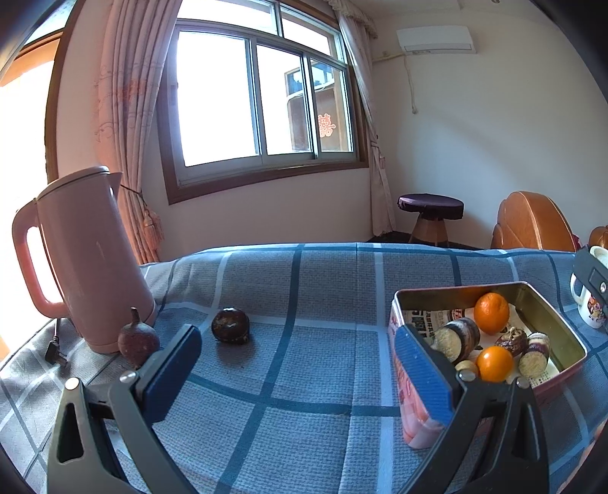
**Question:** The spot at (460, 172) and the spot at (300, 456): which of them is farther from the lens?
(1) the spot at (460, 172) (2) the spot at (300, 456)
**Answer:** 1

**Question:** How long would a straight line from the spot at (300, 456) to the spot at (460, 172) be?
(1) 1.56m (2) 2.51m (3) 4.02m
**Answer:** 2

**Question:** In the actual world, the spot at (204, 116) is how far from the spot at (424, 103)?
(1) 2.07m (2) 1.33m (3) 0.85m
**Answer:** 1

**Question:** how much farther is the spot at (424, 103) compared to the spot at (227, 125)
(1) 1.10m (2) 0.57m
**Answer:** 2

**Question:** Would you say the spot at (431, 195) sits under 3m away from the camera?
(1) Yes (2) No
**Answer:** 1

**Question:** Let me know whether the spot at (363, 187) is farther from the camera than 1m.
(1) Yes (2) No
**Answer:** 1

